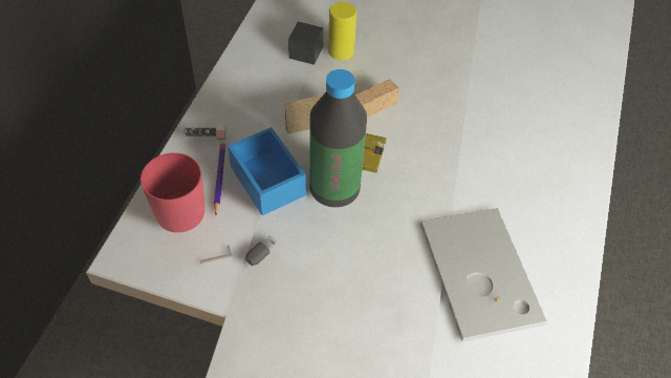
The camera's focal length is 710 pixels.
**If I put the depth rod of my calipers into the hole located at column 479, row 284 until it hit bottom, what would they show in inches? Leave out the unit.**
0.2

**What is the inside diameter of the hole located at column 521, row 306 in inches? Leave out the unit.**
0.7

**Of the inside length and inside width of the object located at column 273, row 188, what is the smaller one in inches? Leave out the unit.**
2.0

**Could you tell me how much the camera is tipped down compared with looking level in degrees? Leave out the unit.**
54

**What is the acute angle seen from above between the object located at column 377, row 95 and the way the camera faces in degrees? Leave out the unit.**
54

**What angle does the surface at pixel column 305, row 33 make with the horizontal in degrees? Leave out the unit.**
0

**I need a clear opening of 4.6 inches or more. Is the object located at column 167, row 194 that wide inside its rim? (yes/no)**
No.

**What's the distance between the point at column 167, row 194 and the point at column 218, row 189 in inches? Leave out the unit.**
2.5

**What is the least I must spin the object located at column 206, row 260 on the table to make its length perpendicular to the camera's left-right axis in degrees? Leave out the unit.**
71

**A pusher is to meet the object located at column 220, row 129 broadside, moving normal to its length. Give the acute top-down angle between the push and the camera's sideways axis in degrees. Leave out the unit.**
85

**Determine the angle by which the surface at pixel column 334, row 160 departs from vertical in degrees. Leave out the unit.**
0

